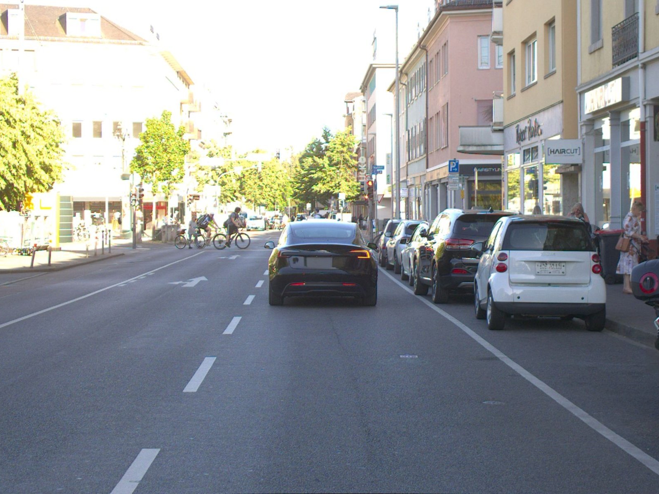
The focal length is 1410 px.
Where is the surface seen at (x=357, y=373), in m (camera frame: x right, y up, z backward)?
(0.27, -1.22, -13.69)

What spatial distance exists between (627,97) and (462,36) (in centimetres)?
3786

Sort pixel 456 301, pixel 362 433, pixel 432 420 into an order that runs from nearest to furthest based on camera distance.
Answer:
pixel 362 433
pixel 432 420
pixel 456 301

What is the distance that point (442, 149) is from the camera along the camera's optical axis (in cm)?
7863

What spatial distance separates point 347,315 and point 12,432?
1184 cm

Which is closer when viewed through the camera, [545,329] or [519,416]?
[519,416]

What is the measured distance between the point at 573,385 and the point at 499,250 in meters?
7.38

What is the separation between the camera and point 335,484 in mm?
8083

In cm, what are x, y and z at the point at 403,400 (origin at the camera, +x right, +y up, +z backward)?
(62, -128, -1186)

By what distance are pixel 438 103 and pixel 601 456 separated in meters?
70.8

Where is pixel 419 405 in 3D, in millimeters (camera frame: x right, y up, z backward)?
(748, -1304, -11690)

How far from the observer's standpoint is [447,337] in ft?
58.6

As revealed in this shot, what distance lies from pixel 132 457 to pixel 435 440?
2205 millimetres

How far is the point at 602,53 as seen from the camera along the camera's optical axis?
3351cm

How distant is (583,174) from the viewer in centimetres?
3723

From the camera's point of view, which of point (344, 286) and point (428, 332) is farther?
point (344, 286)

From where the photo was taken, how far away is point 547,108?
41.8 metres

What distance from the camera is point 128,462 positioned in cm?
876

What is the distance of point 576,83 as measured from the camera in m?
37.2

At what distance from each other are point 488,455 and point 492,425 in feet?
4.18

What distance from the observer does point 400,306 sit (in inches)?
942

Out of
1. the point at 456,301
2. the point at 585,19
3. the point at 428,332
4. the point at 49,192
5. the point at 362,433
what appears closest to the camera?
the point at 362,433

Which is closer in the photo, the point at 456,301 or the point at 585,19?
the point at 456,301
